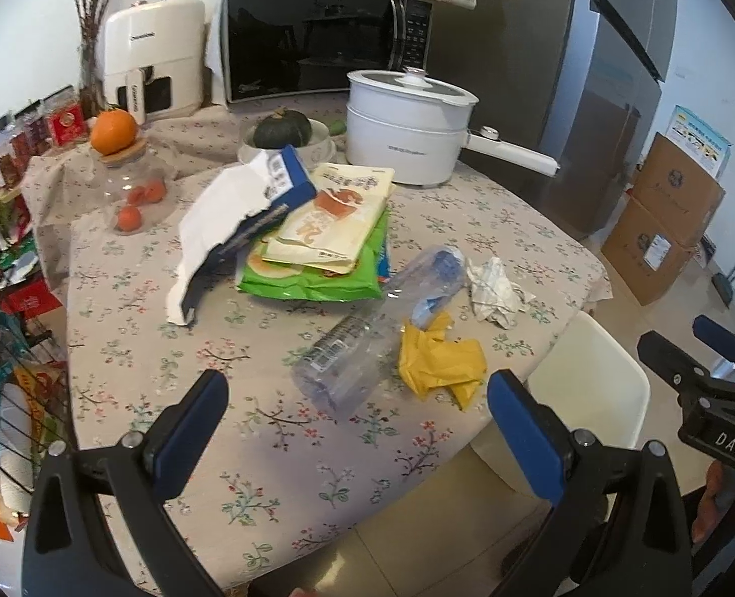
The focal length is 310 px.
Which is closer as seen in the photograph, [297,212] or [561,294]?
[297,212]

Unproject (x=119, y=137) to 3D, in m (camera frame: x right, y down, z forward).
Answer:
(-0.352, -0.227, 0.288)

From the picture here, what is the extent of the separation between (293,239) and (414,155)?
29.2cm

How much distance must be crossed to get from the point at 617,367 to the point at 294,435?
1.725 feet

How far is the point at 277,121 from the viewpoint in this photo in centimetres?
42.6

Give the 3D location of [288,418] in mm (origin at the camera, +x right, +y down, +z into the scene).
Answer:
(-66, 104, 245)

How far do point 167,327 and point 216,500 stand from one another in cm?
18.9

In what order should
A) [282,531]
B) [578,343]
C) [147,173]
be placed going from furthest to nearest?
[578,343], [147,173], [282,531]

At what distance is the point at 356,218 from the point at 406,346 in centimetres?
13.4

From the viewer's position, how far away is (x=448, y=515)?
447mm

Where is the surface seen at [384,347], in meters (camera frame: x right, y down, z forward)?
(0.013, 0.038, 0.240)

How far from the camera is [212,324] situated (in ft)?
0.97

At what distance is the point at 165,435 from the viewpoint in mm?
67

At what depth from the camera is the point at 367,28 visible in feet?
1.49

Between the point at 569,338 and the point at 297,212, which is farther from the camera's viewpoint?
the point at 569,338

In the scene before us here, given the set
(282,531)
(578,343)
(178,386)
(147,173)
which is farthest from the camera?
(578,343)

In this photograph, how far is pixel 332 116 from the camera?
2.008 feet

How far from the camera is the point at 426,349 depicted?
25.2cm

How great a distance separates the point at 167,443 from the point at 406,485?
0.700 ft

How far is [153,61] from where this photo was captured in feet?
1.16

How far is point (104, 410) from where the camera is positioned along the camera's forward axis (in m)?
0.20

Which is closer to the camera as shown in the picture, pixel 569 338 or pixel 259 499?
pixel 259 499

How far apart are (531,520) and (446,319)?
50.4 centimetres
